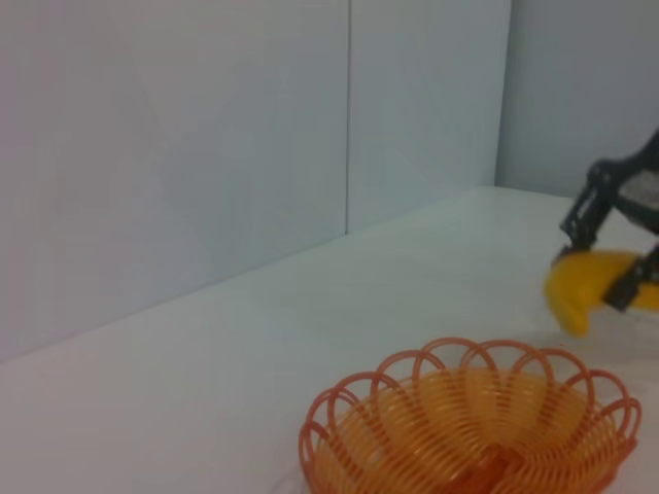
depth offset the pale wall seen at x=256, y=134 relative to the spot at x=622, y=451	11.0 in
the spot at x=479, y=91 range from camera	32.0 in
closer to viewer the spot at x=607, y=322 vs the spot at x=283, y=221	the spot at x=607, y=322
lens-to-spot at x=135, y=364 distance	16.9 in
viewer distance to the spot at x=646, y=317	19.0 in
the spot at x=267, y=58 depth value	20.8 in
